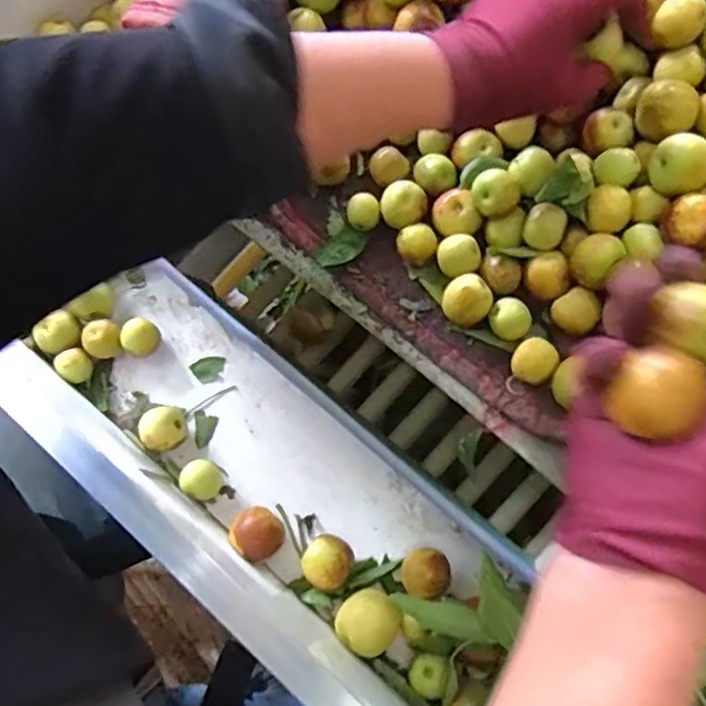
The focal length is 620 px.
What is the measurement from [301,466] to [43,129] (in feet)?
0.911

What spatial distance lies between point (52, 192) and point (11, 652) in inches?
7.13

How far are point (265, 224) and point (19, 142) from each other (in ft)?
0.893

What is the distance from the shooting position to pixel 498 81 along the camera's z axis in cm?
35.8

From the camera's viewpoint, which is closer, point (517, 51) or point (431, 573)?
point (517, 51)

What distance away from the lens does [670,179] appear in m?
0.411

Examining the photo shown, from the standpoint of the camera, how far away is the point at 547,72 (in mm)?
367

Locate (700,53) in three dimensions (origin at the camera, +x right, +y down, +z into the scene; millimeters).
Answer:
(237, -203, 429)

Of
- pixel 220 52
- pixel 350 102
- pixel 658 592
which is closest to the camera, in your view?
pixel 658 592

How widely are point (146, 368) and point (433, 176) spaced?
10.51 inches

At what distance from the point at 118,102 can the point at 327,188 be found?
24.6 cm

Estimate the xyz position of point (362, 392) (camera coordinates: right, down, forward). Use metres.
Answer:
(0.010, 0.039, 0.606)

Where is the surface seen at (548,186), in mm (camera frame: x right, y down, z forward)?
(138, -116, 441)

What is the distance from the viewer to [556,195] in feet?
1.443

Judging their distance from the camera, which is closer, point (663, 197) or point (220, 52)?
point (220, 52)

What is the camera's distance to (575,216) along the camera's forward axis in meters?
0.438

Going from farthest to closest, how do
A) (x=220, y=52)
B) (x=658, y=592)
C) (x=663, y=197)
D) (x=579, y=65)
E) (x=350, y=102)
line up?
(x=663, y=197)
(x=579, y=65)
(x=350, y=102)
(x=220, y=52)
(x=658, y=592)

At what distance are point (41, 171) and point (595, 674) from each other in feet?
0.992

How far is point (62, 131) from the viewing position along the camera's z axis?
26.2cm

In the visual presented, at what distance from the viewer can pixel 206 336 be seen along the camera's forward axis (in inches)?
19.49

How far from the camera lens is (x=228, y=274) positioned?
24.50 inches

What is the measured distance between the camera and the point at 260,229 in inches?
20.53
